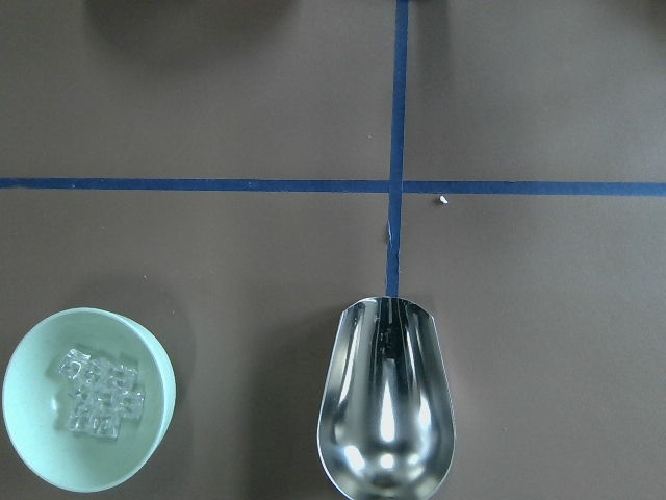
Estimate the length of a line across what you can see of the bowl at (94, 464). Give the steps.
Real span ≈ 13.8 cm
Opposite edges: (41, 479), (130, 318)
Span in the image = √((130 - 41)² + (479 - 318)²) = 184 px
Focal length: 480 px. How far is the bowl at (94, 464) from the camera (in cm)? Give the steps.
Depth = focal length × real span / span in the image = 480 × 13.8 / 184 = 36.0 cm
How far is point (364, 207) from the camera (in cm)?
39.4
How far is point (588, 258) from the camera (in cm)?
36.8
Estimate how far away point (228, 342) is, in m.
0.403
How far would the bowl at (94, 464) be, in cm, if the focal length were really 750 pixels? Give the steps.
Depth = focal length × real span / span in the image = 750 × 13.8 / 184 = 56.2 cm
